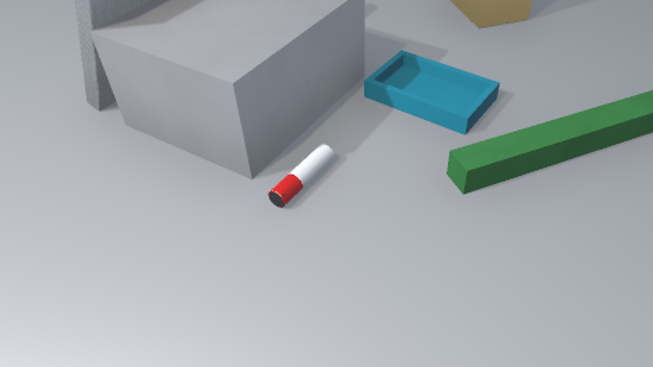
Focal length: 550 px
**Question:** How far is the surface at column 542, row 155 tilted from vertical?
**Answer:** 1°

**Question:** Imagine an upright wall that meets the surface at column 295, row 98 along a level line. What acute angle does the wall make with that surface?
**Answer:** 0°

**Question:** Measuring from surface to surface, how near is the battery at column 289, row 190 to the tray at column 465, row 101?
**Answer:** 0.060 m

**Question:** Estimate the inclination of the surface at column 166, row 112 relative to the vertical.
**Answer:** 0°

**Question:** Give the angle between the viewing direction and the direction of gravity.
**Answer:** 47°

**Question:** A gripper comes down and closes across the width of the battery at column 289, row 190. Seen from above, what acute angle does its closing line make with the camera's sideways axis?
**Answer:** 38°

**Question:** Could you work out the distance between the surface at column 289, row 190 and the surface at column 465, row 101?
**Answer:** 0.130 m

